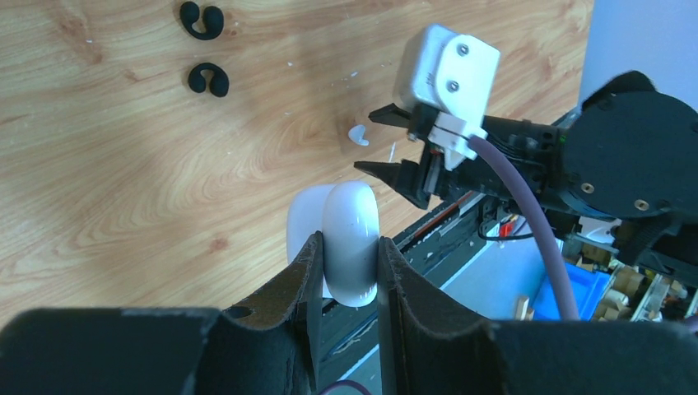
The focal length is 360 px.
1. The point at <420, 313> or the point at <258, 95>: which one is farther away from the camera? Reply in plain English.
The point at <258, 95>.
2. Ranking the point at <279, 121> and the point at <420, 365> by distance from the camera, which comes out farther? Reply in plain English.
The point at <279, 121> sits farther back.
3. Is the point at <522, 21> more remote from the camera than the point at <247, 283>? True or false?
true
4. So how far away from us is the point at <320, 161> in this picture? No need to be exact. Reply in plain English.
Around 344 mm.
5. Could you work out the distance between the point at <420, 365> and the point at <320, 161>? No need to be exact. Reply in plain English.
Around 295 mm.
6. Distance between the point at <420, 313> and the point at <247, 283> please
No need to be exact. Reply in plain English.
About 287 mm, straight-line.
